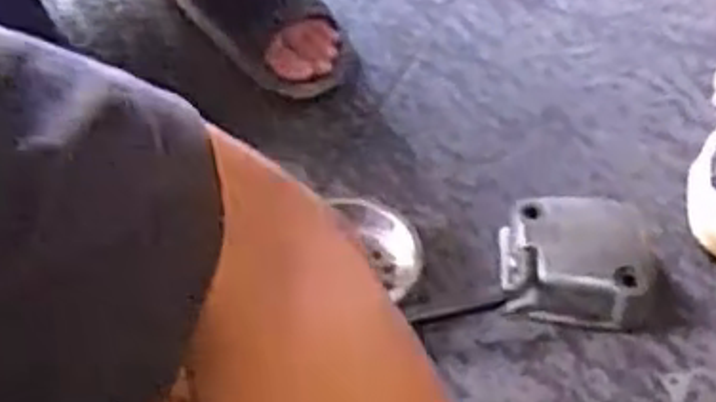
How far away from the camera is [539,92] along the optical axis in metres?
1.079

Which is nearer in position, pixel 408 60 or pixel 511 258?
pixel 511 258

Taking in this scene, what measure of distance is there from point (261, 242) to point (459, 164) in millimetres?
720

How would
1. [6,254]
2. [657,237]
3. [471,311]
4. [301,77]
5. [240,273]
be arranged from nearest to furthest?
[6,254]
[240,273]
[471,311]
[657,237]
[301,77]

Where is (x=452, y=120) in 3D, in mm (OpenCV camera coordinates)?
(86, -73, 1071)

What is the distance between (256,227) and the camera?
1.070ft

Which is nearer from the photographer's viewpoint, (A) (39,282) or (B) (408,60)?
(A) (39,282)

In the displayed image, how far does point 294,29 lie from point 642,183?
1.129ft

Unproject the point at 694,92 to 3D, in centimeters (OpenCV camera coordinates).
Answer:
(30.7, -9.8, 107.2)

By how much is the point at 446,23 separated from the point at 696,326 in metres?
0.407

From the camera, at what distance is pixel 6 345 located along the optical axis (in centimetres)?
27.8

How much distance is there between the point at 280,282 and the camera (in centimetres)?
32.0

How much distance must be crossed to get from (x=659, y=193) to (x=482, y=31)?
0.827 feet

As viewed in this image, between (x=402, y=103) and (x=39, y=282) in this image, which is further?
(x=402, y=103)

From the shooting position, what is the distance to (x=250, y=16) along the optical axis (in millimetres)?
1181

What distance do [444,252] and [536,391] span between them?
146 millimetres

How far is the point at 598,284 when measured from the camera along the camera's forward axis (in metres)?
0.876

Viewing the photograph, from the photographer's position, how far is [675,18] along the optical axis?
3.778 feet

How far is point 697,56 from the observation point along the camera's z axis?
112.2cm

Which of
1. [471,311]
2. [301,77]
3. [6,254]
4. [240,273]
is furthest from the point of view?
[301,77]

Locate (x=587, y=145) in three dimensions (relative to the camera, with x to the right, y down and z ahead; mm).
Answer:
(205, -49, 1046)

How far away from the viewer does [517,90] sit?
3.526ft

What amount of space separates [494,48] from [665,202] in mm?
235
